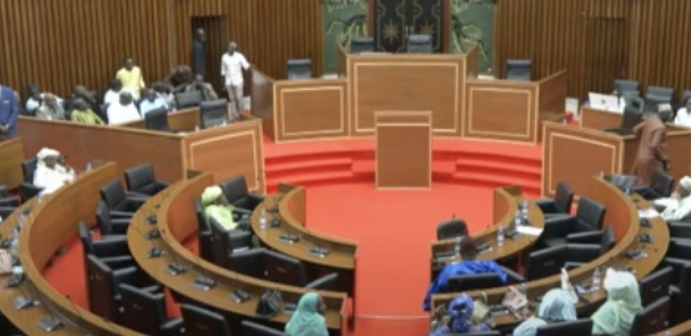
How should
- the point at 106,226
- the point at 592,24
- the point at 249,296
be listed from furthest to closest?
the point at 592,24
the point at 106,226
the point at 249,296

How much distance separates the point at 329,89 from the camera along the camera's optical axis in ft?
45.0

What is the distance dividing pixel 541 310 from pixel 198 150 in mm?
5961

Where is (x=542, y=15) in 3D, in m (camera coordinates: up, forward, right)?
(2.63, 16.05, 3.39)

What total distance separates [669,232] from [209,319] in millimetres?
4476

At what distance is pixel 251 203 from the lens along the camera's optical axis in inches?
407

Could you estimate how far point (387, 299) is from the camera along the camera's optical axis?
350 inches

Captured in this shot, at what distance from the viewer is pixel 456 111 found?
1381 cm

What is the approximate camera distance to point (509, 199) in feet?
32.1

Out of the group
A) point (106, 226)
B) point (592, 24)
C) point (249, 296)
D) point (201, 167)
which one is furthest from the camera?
point (592, 24)

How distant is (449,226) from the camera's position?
346 inches

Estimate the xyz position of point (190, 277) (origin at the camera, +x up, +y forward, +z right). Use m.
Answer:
(-0.90, 7.89, -1.27)

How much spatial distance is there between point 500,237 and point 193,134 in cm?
445

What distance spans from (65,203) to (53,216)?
0.37 metres

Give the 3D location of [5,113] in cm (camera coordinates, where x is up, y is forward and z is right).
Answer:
(72, 1255, -444)

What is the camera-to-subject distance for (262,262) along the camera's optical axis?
27.4ft

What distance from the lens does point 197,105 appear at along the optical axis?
13753 mm

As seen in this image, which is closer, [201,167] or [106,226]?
[106,226]

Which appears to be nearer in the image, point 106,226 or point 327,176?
point 106,226

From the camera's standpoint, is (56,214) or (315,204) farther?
(315,204)

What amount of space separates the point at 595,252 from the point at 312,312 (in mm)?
3051

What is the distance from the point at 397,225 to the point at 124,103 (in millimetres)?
4619

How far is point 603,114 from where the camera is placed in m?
13.1
